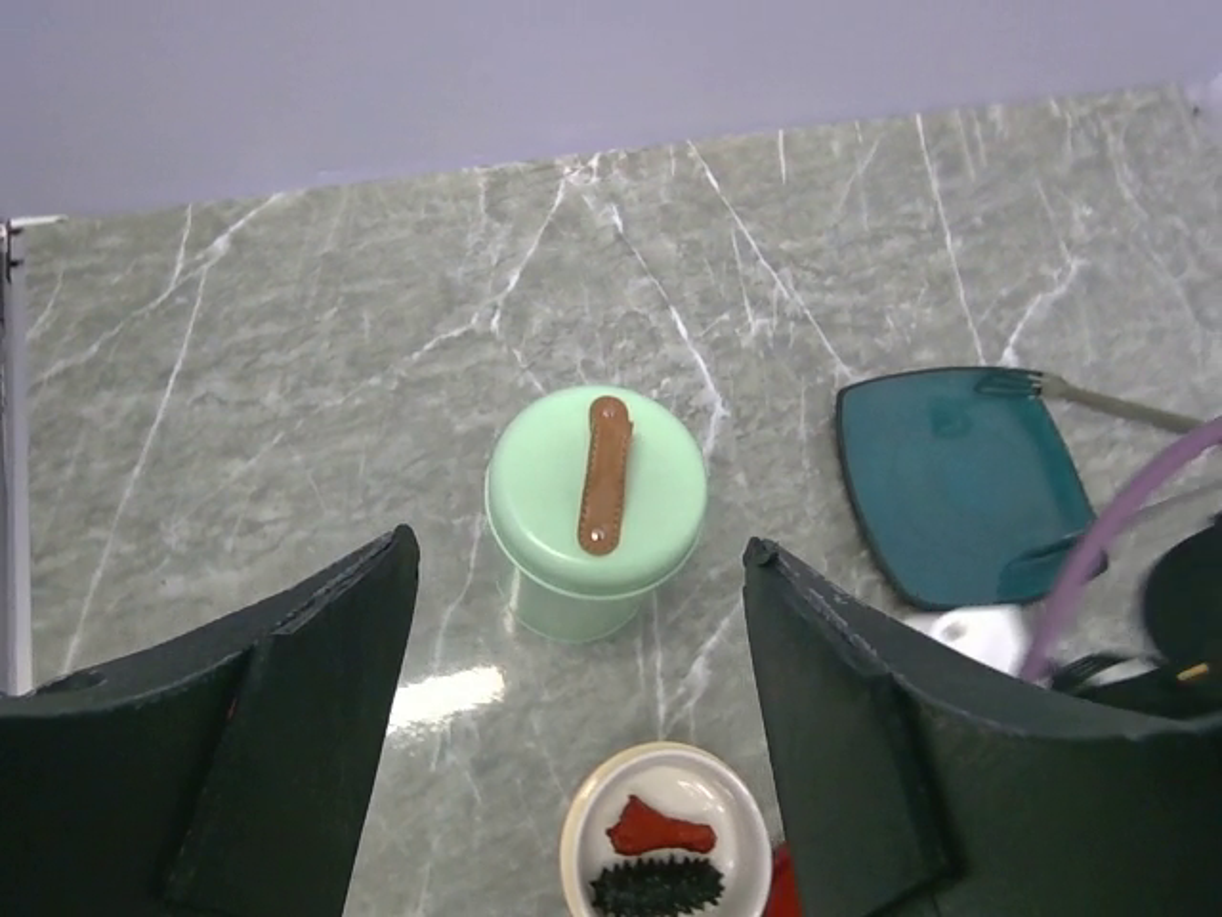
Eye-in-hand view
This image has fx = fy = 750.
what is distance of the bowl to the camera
About 43.6 centimetres.
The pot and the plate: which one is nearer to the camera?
The pot.
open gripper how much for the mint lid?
About 10.5 centimetres.
